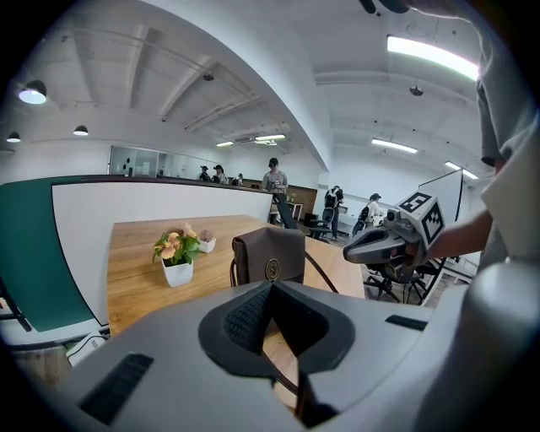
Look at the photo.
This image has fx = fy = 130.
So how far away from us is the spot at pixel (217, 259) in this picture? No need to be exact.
0.4m or so.

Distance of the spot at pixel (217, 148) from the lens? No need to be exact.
Maybe 5.6m.

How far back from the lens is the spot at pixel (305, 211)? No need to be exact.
I'd say 4.9m.

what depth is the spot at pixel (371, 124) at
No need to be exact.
The depth is 2.4m.

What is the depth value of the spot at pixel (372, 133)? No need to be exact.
Depth: 2.7m.

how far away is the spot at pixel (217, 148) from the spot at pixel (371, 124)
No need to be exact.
roughly 6.3m

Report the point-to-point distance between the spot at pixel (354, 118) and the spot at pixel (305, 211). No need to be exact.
About 3.5m.

